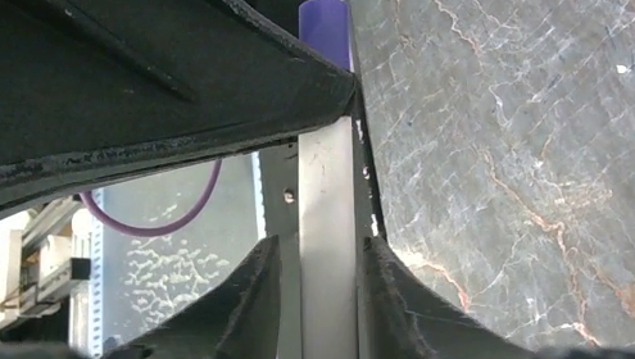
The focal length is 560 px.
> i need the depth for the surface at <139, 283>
24.2 inches.
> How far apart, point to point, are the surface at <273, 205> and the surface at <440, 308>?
13.9 inches.
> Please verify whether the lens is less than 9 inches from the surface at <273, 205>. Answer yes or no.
No.
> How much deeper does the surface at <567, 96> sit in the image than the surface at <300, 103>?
5.9 inches.
